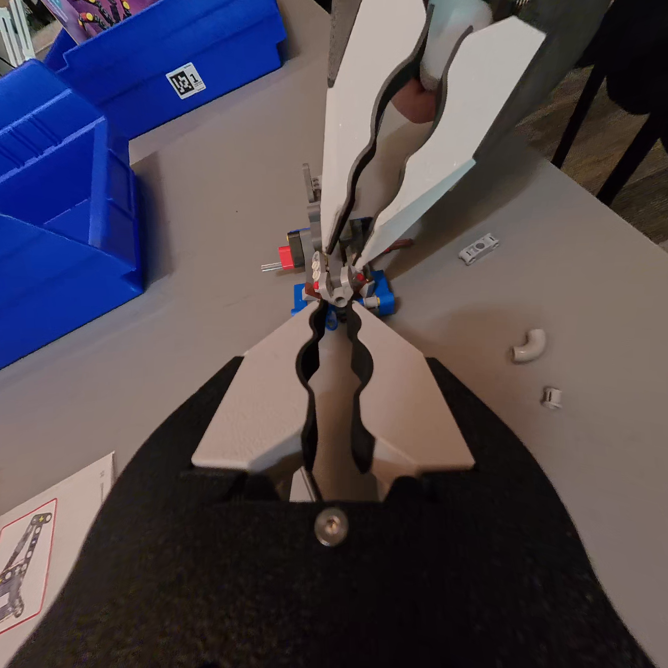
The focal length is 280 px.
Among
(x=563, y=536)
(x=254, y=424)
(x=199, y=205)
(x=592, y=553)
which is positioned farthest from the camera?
(x=199, y=205)

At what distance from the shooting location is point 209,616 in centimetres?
4.0

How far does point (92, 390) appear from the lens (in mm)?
214

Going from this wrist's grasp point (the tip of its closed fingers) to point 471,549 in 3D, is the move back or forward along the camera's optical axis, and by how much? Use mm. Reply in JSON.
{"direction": "back", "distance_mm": 105}

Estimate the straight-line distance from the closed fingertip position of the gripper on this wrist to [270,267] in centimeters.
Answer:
7.8

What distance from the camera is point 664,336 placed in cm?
13.1

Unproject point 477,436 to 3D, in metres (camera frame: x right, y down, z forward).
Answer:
(0.036, 0.026, 0.071)

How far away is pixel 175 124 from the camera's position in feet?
1.354

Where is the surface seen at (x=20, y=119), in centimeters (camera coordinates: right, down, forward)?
(-29.4, -20.1, 26.3)

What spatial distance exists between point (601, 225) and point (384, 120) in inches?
7.34

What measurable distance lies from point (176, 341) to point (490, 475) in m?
0.214

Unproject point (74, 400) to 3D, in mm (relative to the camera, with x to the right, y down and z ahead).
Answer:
(-199, 51, 215)

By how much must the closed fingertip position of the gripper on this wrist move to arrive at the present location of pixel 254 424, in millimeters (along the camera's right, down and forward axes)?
(-21, 38, -79)

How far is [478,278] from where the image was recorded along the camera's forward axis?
0.166m

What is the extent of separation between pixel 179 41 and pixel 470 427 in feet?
1.730

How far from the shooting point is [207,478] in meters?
0.061

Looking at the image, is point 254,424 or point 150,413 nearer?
point 254,424

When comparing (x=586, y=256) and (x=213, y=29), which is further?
(x=213, y=29)

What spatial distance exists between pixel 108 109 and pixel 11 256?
366 millimetres

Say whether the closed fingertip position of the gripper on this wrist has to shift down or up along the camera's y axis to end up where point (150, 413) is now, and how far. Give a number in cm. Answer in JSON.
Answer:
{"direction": "down", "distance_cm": 6.9}

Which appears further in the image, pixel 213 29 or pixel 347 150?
pixel 213 29

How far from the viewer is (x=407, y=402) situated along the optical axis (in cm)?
8.0

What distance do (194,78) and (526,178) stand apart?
0.451m

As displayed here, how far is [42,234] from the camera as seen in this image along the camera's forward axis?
0.547 ft

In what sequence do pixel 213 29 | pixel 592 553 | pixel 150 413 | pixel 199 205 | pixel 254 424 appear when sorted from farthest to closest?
pixel 213 29 → pixel 199 205 → pixel 150 413 → pixel 592 553 → pixel 254 424

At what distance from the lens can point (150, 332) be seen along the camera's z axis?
22.1cm

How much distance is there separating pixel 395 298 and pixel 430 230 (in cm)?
5.5
